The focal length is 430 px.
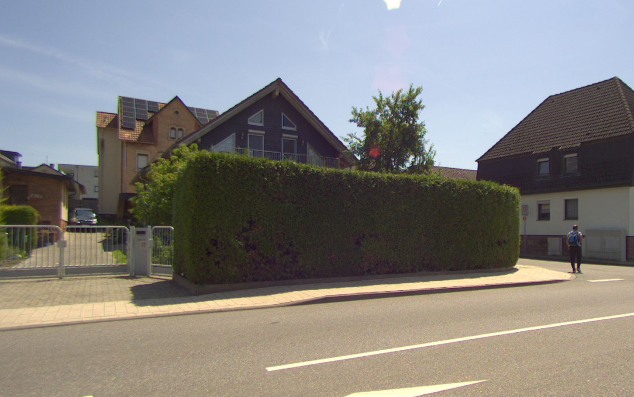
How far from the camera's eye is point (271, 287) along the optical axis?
9078 millimetres

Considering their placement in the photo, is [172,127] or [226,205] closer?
[226,205]

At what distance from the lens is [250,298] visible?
8.19 meters

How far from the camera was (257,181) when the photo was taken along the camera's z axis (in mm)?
9587

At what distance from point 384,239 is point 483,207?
3874 millimetres

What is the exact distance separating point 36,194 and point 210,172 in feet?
85.6

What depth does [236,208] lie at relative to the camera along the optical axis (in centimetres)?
930

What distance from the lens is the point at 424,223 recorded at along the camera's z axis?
1158 centimetres

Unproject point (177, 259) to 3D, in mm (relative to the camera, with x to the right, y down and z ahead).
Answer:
(-3147, 1348, 10018)

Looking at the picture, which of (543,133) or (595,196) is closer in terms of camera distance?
(595,196)

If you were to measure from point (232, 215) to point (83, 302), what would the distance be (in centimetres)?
302

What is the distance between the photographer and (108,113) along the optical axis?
47266mm

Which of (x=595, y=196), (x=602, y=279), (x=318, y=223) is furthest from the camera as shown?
(x=595, y=196)

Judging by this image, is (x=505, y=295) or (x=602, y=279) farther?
(x=602, y=279)

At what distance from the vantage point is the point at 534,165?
2750 centimetres

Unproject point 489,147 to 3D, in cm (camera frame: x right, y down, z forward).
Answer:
(1310, -378, 3188)

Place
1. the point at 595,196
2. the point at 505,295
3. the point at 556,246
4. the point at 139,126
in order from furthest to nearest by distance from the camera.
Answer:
the point at 139,126 → the point at 556,246 → the point at 595,196 → the point at 505,295

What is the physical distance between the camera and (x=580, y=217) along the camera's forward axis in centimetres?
2448

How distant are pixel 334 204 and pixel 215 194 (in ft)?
9.20

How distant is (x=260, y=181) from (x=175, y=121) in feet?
125

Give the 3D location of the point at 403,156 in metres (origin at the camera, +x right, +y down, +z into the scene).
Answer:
(4.82, -2.25, 23.80)

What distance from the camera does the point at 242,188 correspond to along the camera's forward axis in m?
9.35

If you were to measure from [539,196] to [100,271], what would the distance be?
83.0 ft
